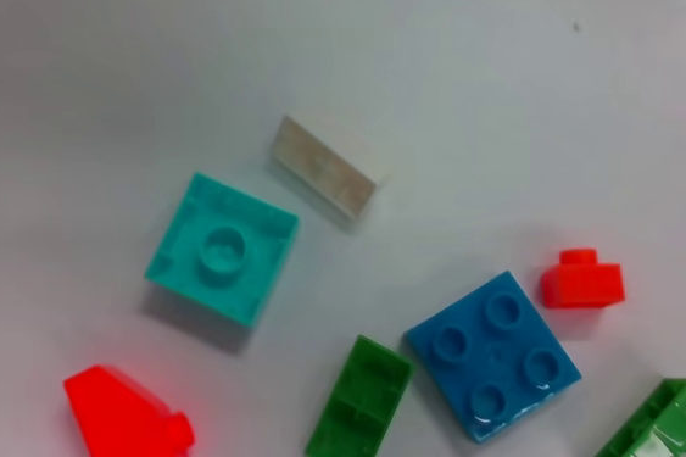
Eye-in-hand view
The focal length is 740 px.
breadth of the blue block at (x=491, y=356) (cm)	3.1
